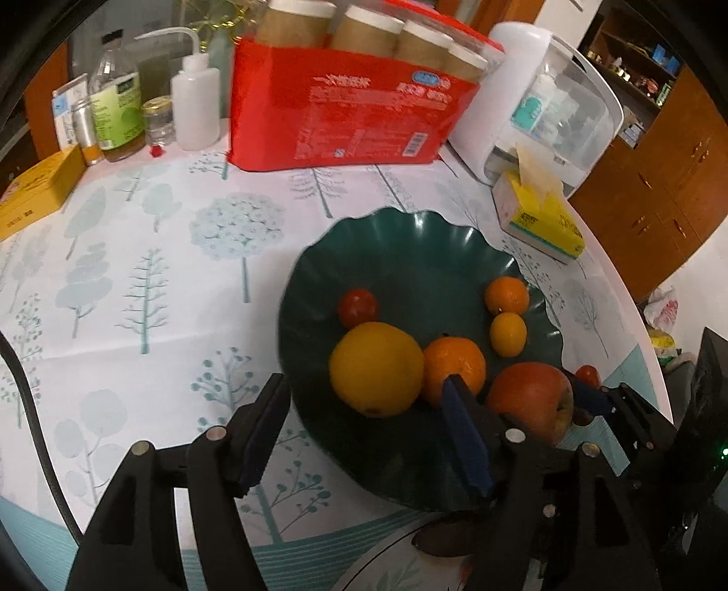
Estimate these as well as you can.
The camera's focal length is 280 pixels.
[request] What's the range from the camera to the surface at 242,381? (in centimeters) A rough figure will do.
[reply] 16 cm
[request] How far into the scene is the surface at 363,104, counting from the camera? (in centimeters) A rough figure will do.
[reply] 22 cm
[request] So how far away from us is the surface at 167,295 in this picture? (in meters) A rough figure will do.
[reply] 0.17 m
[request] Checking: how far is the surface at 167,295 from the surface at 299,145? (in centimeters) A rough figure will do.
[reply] 19 cm
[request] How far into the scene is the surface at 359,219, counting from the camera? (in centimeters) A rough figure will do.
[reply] 22 cm
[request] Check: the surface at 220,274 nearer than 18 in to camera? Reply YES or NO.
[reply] YES
